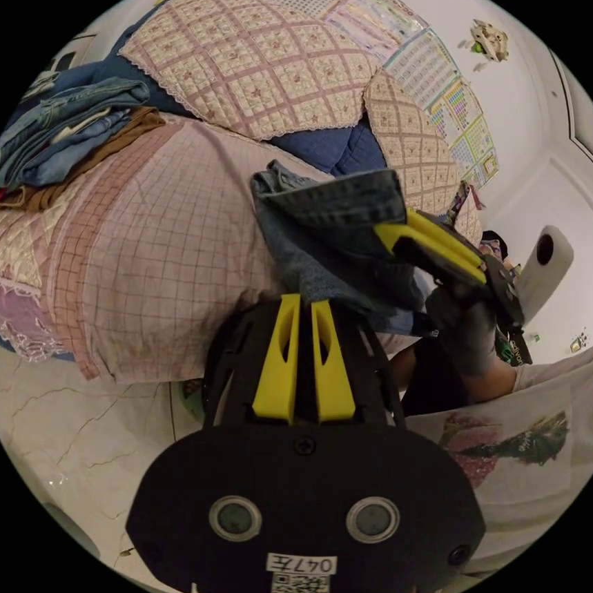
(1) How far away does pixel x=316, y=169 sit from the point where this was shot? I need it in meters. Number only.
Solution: 1.048
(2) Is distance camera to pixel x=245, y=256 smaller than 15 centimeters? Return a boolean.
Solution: False
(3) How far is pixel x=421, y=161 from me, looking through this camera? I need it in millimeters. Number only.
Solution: 1147
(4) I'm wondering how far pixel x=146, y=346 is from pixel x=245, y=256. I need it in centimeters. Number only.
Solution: 24.7
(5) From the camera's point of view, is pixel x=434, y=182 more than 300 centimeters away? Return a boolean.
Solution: False
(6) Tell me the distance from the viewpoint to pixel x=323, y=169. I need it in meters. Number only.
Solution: 1.094
